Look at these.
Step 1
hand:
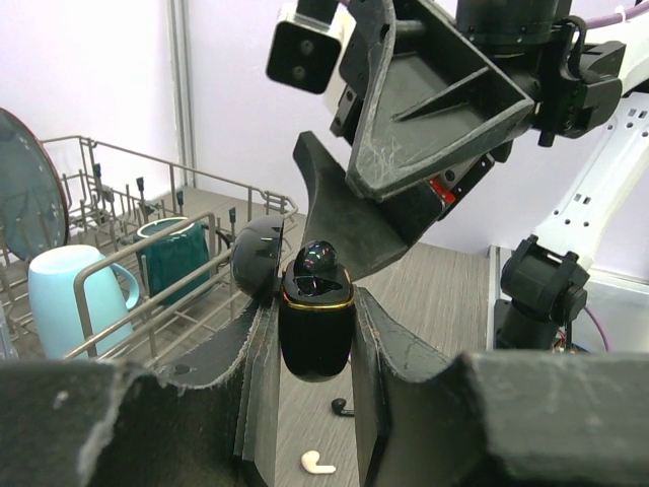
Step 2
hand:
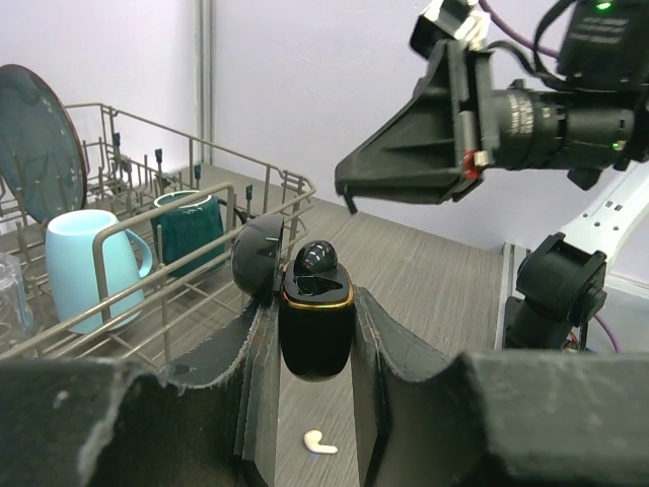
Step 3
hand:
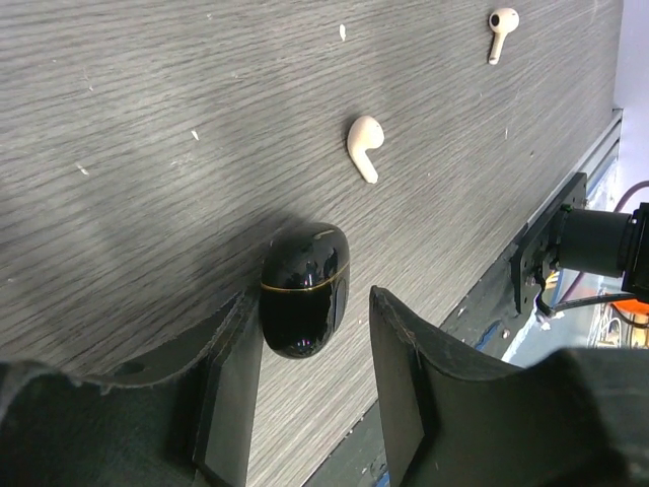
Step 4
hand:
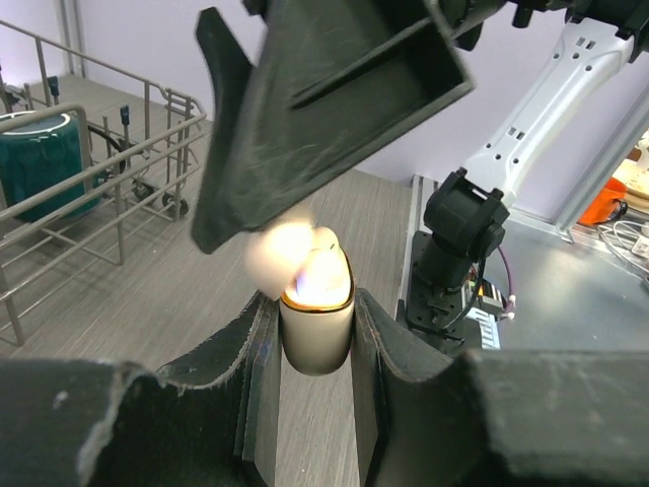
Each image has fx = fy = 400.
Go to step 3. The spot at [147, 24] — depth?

Roughly 110 mm from the viewpoint.

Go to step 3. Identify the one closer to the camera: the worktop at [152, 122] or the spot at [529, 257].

Going with the worktop at [152, 122].

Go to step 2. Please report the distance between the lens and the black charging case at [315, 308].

Roughly 118 mm from the viewpoint.

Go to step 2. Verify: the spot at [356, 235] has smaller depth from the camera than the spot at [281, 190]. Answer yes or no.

Yes

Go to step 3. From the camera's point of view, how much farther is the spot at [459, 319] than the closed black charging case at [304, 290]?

by 163 mm

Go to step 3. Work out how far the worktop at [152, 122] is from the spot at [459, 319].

They're about 252 mm apart.

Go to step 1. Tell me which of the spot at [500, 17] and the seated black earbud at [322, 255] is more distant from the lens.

The spot at [500, 17] is farther.

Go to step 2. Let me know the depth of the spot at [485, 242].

Its depth is about 802 mm.

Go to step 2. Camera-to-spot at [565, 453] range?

It's 30 mm away.

